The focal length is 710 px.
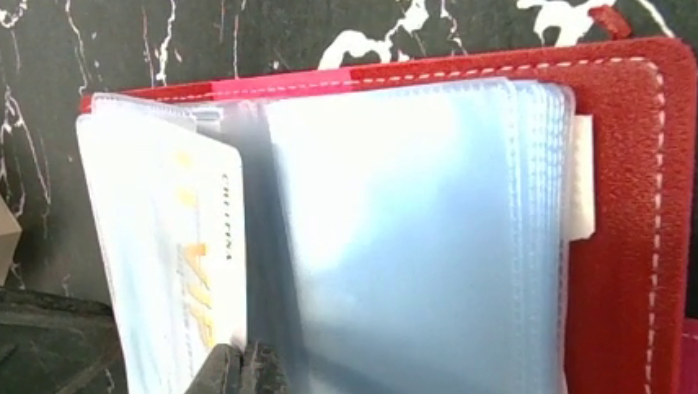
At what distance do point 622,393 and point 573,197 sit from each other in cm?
3.2

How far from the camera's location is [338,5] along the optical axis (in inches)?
5.51

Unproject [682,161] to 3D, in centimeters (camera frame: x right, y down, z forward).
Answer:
(4.6, -0.4, 10.3)

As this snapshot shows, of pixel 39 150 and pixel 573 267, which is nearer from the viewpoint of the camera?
pixel 573 267

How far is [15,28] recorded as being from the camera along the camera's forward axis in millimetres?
222

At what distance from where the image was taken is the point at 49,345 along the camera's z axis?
199 mm

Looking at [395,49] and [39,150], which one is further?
[39,150]

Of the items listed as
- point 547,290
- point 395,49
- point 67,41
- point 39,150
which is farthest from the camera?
point 39,150

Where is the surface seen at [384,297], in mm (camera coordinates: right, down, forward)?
(6, 19, 133)

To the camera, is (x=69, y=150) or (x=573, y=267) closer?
(x=573, y=267)

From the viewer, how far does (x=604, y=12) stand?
0.359 ft

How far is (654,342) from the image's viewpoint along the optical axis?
0.109 meters

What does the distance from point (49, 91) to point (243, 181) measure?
103 mm

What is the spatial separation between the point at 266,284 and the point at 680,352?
8.1 centimetres

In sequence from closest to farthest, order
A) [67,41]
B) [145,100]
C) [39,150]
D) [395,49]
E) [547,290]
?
[547,290], [395,49], [145,100], [67,41], [39,150]

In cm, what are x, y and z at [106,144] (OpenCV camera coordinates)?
(-6.1, -1.3, 17.5)

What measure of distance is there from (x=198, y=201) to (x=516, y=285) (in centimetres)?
7.1

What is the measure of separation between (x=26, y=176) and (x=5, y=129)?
0.061 feet

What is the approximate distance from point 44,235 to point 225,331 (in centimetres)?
12.5

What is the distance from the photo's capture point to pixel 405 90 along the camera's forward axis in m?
0.124

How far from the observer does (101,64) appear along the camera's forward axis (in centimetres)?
19.5

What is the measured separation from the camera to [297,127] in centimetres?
14.0

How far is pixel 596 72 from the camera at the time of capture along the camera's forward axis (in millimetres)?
108
